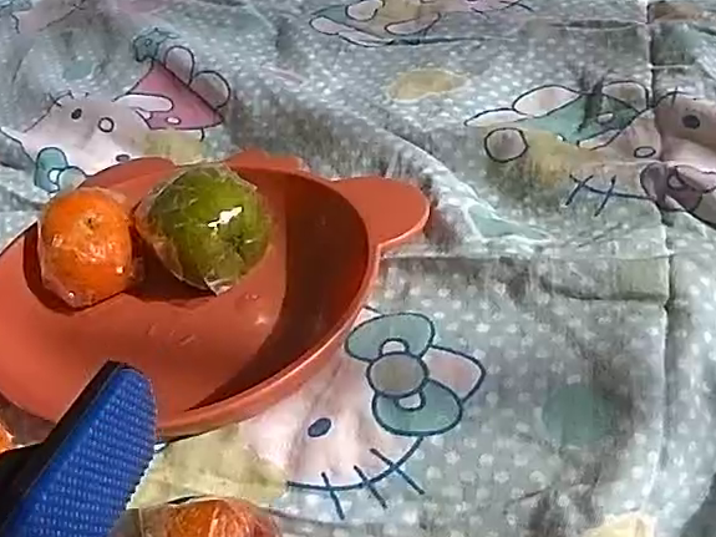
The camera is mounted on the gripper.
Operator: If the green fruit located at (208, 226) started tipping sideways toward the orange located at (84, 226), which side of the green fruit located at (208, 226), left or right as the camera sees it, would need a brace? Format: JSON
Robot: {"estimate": "left"}
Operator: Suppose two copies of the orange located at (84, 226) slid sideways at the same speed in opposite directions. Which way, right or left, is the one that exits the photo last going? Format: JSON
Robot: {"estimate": "right"}
